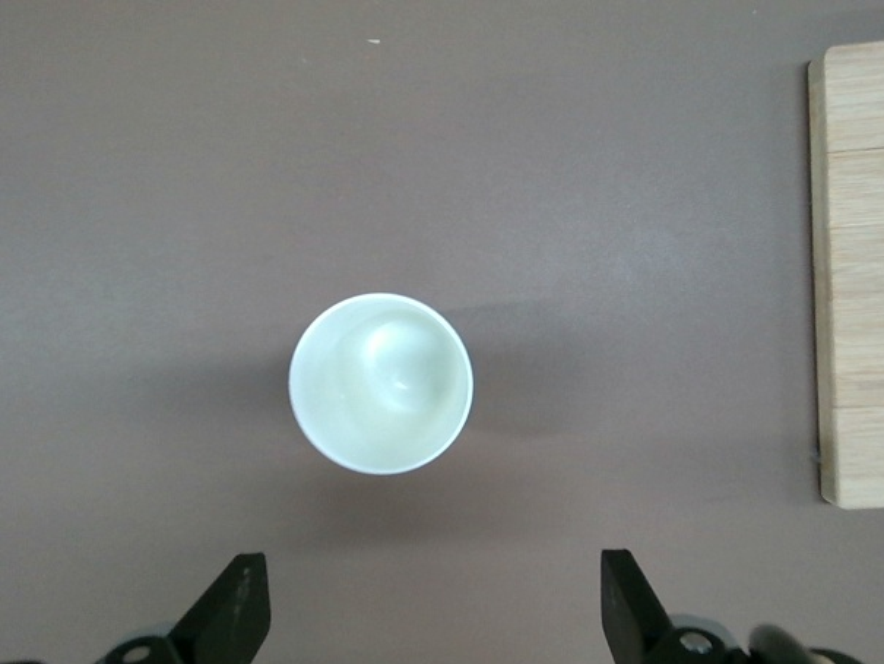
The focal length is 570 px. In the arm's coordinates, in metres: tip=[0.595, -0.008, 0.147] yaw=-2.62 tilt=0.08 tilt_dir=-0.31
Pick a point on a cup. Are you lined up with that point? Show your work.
Cup: pixel (382, 379)
Spot straight below the gripper: (463, 444)
Gap right in the image: about -0.044 m
Gap up in the image: about 0.037 m
Image right, in the arm's axes = (cos(yaw), sin(yaw)) = (cos(-2.62), sin(-2.62)) = (-0.867, -0.498)
Image up, in the arm's axes = (-sin(yaw), cos(yaw)) = (0.498, -0.867)
Move = gap right * image right + gap up * image up = -0.044 * (-0.867, -0.498) + 0.037 * (0.498, -0.867) = (0.057, -0.010) m
Goal = tip + move = (0.595, -0.008) + (0.057, -0.010) = (0.652, -0.018) m
Distance to move = sqrt(0.057^2 + (-0.010)^2) = 0.058 m
Lined up (within 0.02 m)? 0.058 >= 0.02, so no
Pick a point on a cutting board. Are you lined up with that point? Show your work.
Cutting board: pixel (871, 91)
Spot straight below the gripper: (463, 444)
Gap right in the image: about 0.209 m
Gap up in the image: about 0.182 m
Image right, in the arm's axes = (cos(yaw), sin(yaw)) = (cos(-2.62), sin(-2.62)) = (-0.867, -0.498)
Image up, in the arm's axes = (-sin(yaw), cos(yaw)) = (0.498, -0.867)
Move = gap right * image right + gap up * image up = 0.209 * (-0.867, -0.498) + 0.182 * (0.498, -0.867) = (-0.091, -0.262) m
Goal = tip + move = (0.595, -0.008) + (-0.091, -0.262) = (0.504, -0.270) m
Distance to move = sqrt((-0.091)^2 + (-0.262)^2) = 0.277 m
Lined up (within 0.02 m)? 0.277 >= 0.02, so no
